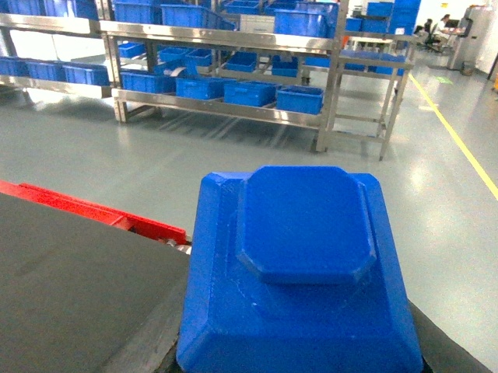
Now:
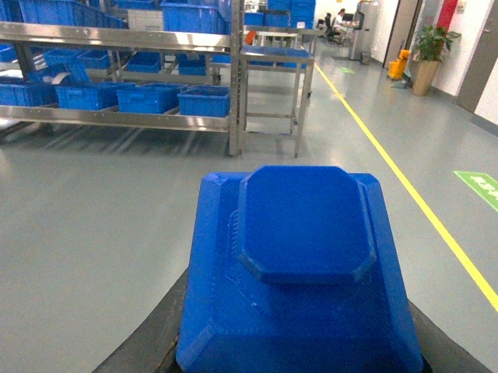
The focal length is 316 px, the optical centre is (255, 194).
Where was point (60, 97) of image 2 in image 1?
[178, 87]
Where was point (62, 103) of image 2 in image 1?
[179, 92]
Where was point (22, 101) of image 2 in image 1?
[149, 88]
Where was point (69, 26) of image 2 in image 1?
[196, 27]
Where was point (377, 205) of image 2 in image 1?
on the gripper
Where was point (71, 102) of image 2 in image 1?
[186, 91]
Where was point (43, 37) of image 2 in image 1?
[175, 37]
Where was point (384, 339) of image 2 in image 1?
on the gripper
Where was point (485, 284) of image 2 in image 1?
out of view
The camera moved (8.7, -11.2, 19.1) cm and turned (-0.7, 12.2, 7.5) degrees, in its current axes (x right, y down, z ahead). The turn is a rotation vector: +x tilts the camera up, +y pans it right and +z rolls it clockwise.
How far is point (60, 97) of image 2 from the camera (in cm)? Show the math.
Match in image 1: (178, 87)
Lens distortion: small
With the camera's turn undone = (178, 87) rotated by (0.7, -12.2, -7.5) degrees = (86, 90)
Disparity in x = 86 − 60 = 26 px
Pixels from centre = 86 − 255 = -169 px
Depth = (focal length × move right − pixels from centre × move ahead) ÷ disparity = (316 × 8.7 − (-169) × 19.1) ÷ 26 = (2749.2 − (-3227.9)) ÷ 26 = 5977.1 ÷ 26 = 229.9 cm
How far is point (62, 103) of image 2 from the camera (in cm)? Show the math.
Match in image 1: (179, 92)
Lens distortion: small
With the camera's turn undone = (179, 92) rotated by (0.7, -12.2, -7.5) degrees = (88, 95)
Disparity in x = 88 − 62 = 26 px
Pixels from centre = 88 − 255 = -167 px
Depth = (focal length × move right − pixels from centre × move ahead) ÷ disparity = (316 × 8.7 − (-167) × 19.1) ÷ 26 = (2749.2 − (-3189.7)) ÷ 26 = 5938.9 ÷ 26 = 228.4 cm
